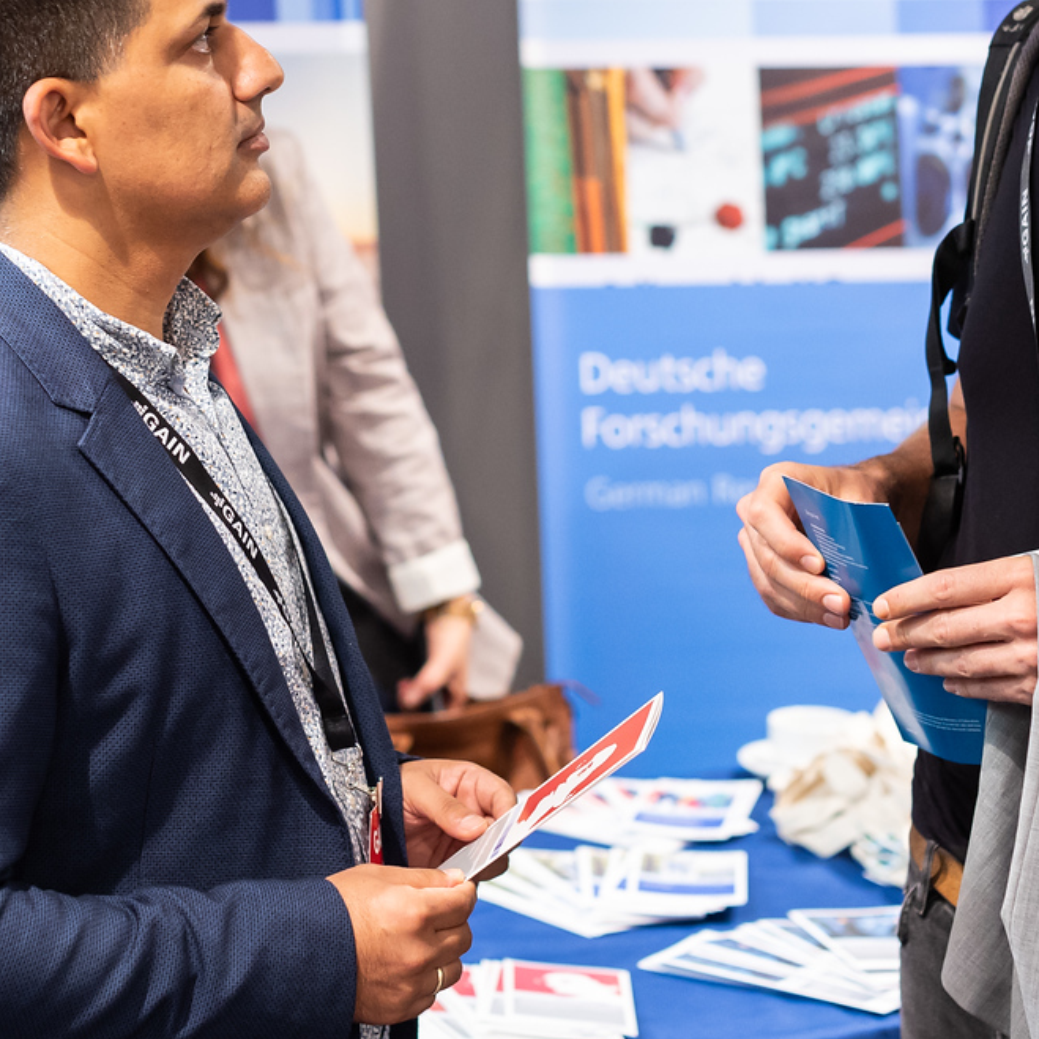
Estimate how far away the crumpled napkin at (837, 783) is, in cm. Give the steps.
Edges: (882, 703), (884, 885)
Physical size ≈ 23.5 cm
Apparent size = √((884 − 882)² + (885 − 703)²) = 182 px
Focal length ≈ 1950 px
Distance = focal length × physical size ÷ apparent size = 1950 × 23.5 ÷ 182 = 251.8 cm
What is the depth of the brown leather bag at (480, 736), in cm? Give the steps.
Edges: (392, 743), (571, 709)
Physical size ≈ 24.8 cm
Apparent size = √((571 − 392)² + (743 − 709)²) = 182 px
Distance = focal length × physical size ÷ apparent size = 1950 × 24.8 ÷ 182 = 265.7 cm
